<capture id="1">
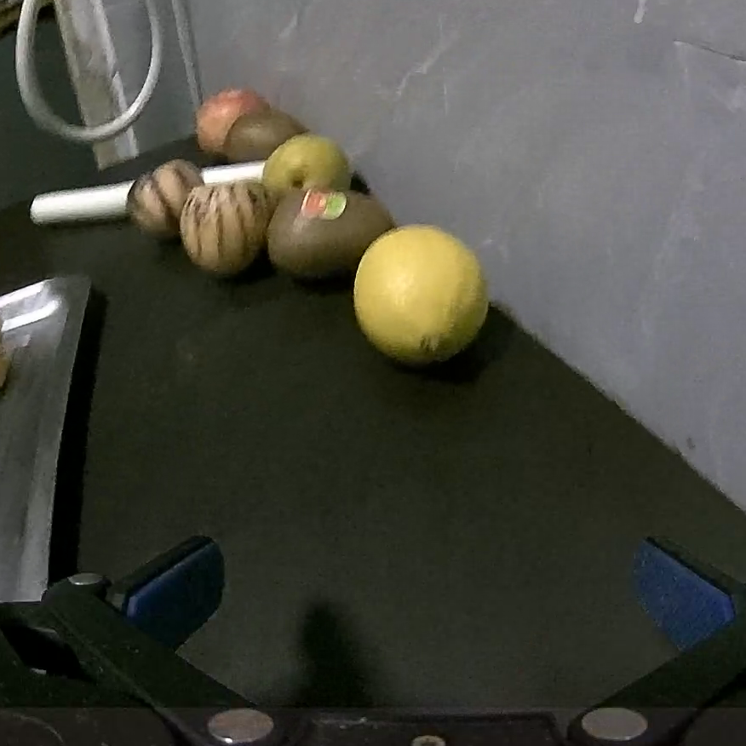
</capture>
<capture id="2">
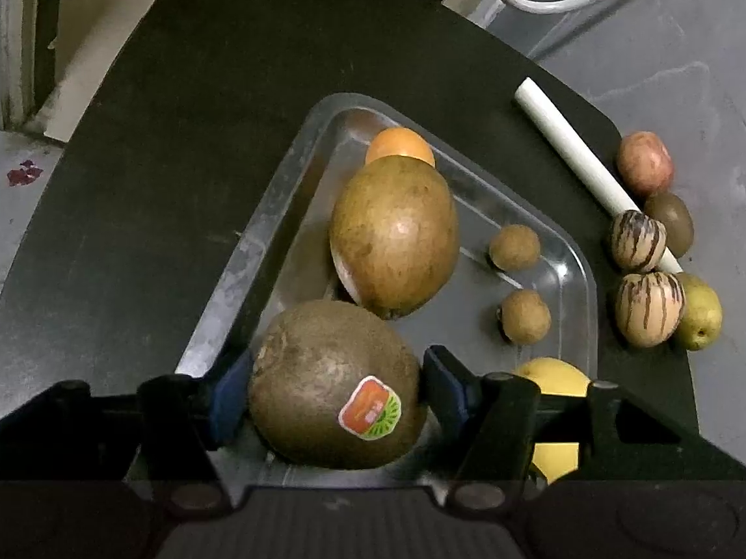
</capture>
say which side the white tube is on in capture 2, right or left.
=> right
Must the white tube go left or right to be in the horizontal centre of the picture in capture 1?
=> right
